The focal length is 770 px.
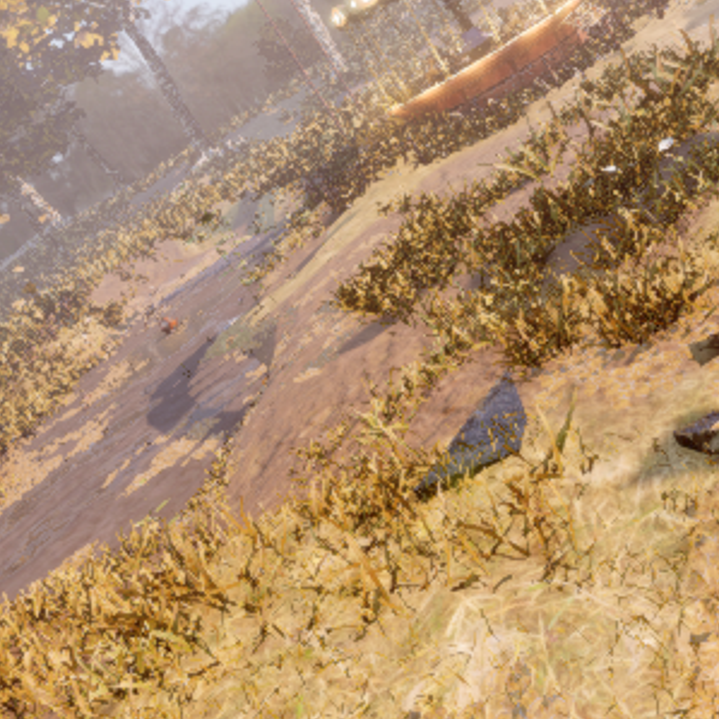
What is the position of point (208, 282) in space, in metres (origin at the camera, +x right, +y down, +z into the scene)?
(-5.31, -2.97, 28.98)

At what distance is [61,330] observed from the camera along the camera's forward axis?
31386 millimetres

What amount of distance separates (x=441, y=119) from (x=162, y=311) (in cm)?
1242

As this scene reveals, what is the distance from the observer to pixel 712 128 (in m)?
9.02

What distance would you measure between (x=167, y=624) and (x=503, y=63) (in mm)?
20583

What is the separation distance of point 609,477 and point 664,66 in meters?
8.35

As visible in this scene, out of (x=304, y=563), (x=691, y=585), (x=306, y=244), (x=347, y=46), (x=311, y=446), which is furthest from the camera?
(x=347, y=46)

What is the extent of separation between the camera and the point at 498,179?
12.8 meters

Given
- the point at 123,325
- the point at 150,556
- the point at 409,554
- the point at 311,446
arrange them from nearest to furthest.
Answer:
the point at 409,554, the point at 311,446, the point at 150,556, the point at 123,325

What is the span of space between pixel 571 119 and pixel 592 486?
35.3 ft

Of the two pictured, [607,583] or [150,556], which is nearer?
[607,583]

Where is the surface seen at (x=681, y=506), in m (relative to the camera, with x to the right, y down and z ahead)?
(1.89, 0.84, 4.44)

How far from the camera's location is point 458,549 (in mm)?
5228

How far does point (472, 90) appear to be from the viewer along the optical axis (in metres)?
23.2

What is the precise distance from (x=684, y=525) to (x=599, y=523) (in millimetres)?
522

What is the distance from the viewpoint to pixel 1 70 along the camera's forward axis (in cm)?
5523

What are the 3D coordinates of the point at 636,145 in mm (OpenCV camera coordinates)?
(3646, -2810, 9438)

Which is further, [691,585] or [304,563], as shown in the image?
[304,563]

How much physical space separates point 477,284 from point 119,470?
7.66 metres

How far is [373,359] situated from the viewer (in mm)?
9466

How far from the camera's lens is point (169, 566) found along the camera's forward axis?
7.13m

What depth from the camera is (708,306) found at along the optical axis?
5671mm

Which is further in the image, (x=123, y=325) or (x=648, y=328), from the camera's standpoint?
(x=123, y=325)
